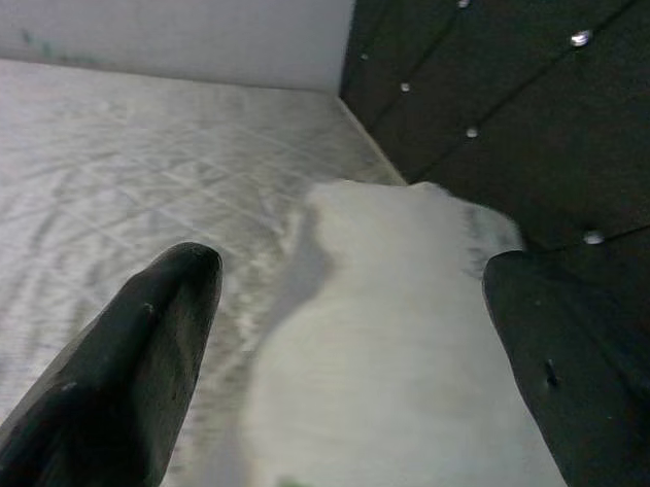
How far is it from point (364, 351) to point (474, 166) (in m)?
0.471

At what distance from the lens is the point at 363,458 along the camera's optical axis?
25.9cm

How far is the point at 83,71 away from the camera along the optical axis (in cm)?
107.9

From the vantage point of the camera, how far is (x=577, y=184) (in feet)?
1.644

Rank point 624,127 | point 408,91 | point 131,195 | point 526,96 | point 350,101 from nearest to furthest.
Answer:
point 624,127 < point 526,96 < point 131,195 < point 408,91 < point 350,101

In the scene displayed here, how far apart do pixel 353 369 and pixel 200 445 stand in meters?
0.188

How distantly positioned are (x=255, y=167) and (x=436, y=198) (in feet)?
1.401

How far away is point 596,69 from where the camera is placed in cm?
47.9

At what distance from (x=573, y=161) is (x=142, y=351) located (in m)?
0.567

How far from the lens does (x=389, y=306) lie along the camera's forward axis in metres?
0.352

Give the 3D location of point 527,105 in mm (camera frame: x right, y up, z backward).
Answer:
(280, 191, -574)

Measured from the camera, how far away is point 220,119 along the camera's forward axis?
0.981m

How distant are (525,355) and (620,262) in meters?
0.462

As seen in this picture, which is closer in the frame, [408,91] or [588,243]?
[588,243]

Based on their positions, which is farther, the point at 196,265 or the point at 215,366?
the point at 215,366

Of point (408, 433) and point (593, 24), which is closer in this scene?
point (408, 433)

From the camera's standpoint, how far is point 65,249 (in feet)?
1.834

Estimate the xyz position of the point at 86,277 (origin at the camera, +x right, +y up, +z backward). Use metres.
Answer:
(-0.301, -0.043, -0.527)

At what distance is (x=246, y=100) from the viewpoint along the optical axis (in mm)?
1114

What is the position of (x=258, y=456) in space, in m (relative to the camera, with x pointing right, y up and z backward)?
(-0.044, -0.140, -0.275)

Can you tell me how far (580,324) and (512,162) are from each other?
0.595 m

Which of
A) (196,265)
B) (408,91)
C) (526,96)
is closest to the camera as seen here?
(196,265)

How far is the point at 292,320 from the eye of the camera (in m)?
0.362
